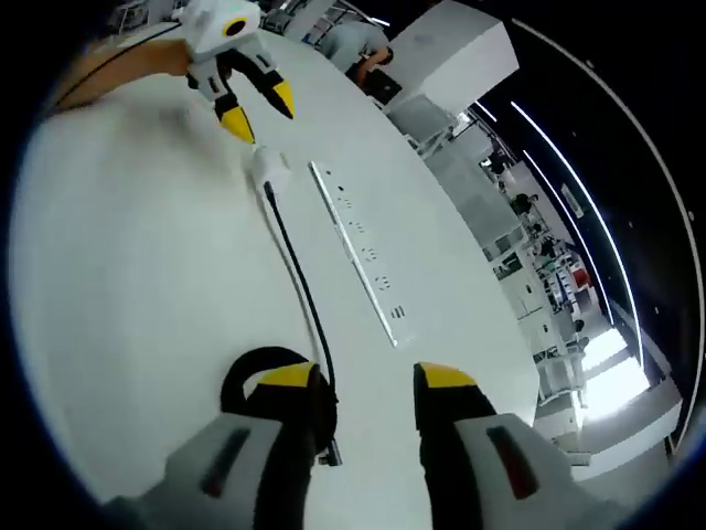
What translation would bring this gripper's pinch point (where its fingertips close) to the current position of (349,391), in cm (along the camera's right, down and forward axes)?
(-2.7, 6.1, 6.4)

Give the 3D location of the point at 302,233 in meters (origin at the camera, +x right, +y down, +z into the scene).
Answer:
(-0.071, -0.035, 0.254)

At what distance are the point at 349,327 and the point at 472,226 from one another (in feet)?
2.35

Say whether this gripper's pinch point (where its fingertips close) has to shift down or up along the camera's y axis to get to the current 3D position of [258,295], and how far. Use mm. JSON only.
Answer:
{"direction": "up", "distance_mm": 29}

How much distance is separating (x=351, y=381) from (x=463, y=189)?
0.83 meters

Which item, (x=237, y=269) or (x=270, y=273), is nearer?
(x=237, y=269)

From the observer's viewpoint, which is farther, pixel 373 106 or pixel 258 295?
pixel 373 106

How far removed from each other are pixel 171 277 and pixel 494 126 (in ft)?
19.52

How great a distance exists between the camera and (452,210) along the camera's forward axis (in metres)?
0.72

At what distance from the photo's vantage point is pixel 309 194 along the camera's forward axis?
29.4 centimetres

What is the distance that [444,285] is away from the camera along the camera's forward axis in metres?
0.41

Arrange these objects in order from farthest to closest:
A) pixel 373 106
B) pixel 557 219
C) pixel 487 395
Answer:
pixel 557 219 → pixel 373 106 → pixel 487 395

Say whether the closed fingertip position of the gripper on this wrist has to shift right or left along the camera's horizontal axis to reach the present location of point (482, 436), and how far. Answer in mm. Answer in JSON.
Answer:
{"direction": "right", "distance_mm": 25}

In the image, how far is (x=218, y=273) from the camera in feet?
0.55

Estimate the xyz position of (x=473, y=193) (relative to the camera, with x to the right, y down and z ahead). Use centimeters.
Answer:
(41.3, -27.3, 79.6)

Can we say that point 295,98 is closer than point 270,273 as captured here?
No

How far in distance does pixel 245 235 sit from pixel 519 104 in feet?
18.06

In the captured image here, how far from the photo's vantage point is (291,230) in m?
0.24

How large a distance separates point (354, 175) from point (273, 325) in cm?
31.3

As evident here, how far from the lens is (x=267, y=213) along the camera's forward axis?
9.23 inches

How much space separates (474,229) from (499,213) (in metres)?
0.12

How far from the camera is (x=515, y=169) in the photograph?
434.8 cm

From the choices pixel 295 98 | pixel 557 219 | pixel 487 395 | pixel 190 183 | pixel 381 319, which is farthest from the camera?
pixel 557 219

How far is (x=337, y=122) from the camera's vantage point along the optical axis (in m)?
0.50

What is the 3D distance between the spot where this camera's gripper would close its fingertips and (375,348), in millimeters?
116

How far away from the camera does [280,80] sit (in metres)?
0.19

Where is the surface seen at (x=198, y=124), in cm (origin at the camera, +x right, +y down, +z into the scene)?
(-23.6, -19.8, 21.7)
